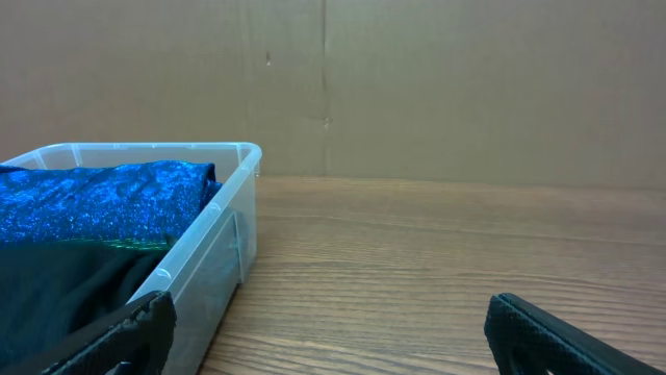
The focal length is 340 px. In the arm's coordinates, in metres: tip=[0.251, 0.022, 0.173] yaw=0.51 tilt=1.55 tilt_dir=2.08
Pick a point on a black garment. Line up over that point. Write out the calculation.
Black garment: at (68, 280)
Spot straight below the gripper: below the picture
Offset right in the picture: about -0.153 m
Offset up in the picture: about 0.080 m
Picture right, in the arm's axes = (cos(yaw), sin(yaw)) = (cos(0.51), sin(0.51)) = (0.873, 0.488)
Picture up, in the arm's axes = (-sin(yaw), cos(yaw)) = (-0.488, 0.873)
Move = offset right * picture right + offset up * picture up = -0.153 * (0.873, 0.488) + 0.080 * (-0.488, 0.873) = (-0.173, -0.005) m
Target = tip + move = (0.251, 0.022) + (-0.173, -0.005) = (0.078, 0.017) m
Distance to move = sqrt((-0.173)^2 + (-0.005)^2) = 0.173 m
Already lined up (within 0.02 m)? 0.173 >= 0.02, so no
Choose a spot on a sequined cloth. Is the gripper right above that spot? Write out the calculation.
Sequined cloth: at (130, 203)
Spot straight below the gripper: below the picture
Offset right in the picture: about -0.187 m
Offset up in the picture: about 0.201 m
Picture right, in the arm's axes = (cos(yaw), sin(yaw)) = (cos(0.51), sin(0.51)) = (0.873, 0.488)
Picture up, in the arm's axes = (-sin(yaw), cos(yaw)) = (-0.488, 0.873)
Move = offset right * picture right + offset up * picture up = -0.187 * (0.873, 0.488) + 0.201 * (-0.488, 0.873) = (-0.261, 0.084) m
Target = tip + move = (0.251, 0.022) + (-0.261, 0.084) = (-0.010, 0.106) m
Distance to move = sqrt((-0.261)^2 + 0.084^2) = 0.274 m
Lined up (within 0.02 m)? 0.274 >= 0.02, so no
